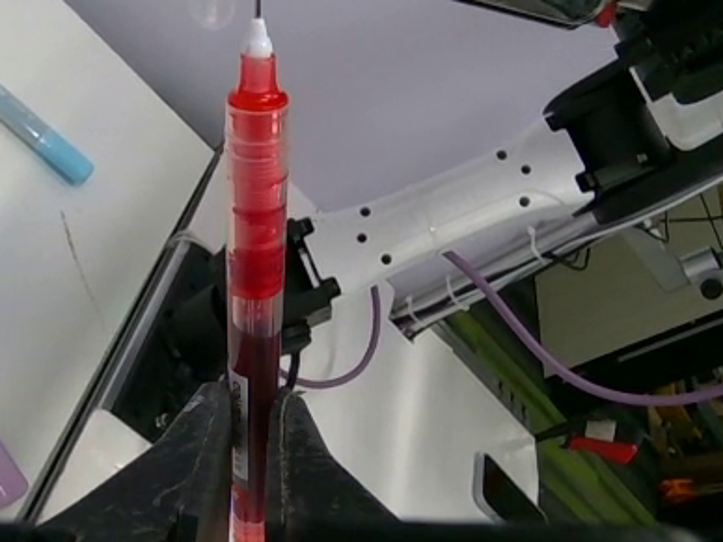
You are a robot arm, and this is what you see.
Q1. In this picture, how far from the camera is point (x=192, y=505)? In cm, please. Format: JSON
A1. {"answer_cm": 8.3}

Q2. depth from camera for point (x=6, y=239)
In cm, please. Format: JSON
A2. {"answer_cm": 49.3}

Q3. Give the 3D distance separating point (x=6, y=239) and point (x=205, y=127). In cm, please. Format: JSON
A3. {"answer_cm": 32.9}

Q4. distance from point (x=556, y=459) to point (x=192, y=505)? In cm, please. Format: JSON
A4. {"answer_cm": 342.4}

